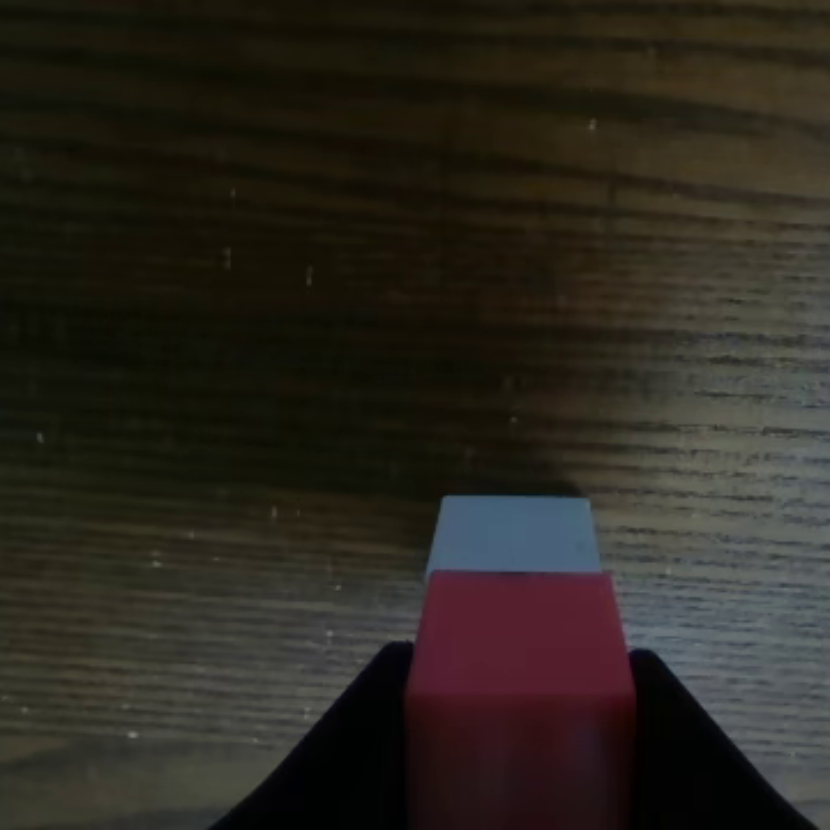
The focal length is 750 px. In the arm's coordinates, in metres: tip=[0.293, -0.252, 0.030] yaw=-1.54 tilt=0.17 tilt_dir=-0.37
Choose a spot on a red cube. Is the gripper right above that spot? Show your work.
Red cube: at (519, 628)
Going straight down, the gripper lands at: (511, 693)
Gap right in the image ≈ 0.001 m
Gap up in the image ≈ 0.010 m
Image right, in the arm's axes = (cos(yaw), sin(yaw)) = (cos(-1.54), sin(-1.54)) = (0.031, -1.000)
Image up, in the arm's axes = (-sin(yaw), cos(yaw)) = (1.000, 0.031)
Move = gap right × image right + gap up × image up = 0.001 × (0.031, -1.000) + 0.010 × (1.000, 0.031) = (0.010, -0.001) m
Goal = tip + move = (0.293, -0.252) + (0.010, -0.001) = (0.303, -0.253) m
Distance to move = √(0.010² + (-0.001)²) = 0.010 m
Lined up (within 0.02 m)? 0.010 < 0.02, so yes
